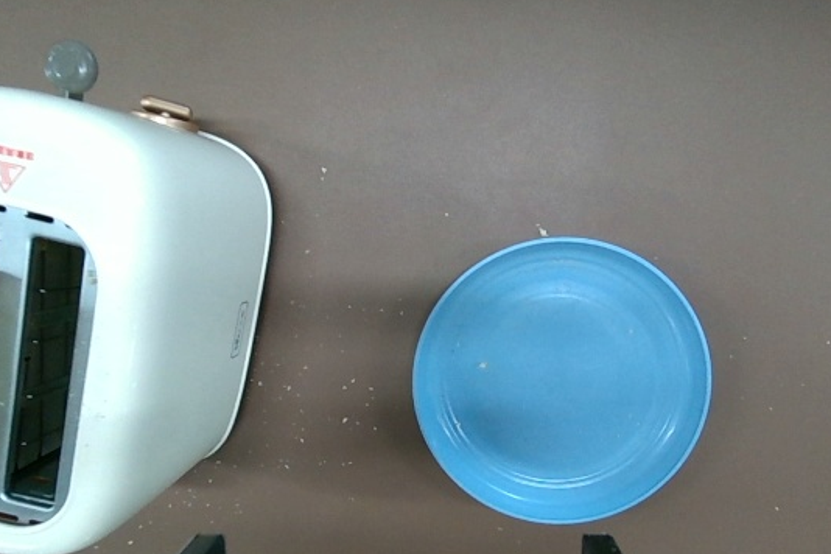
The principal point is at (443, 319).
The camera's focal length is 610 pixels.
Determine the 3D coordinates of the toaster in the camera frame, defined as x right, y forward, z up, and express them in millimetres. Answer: (-142, 264, 41)
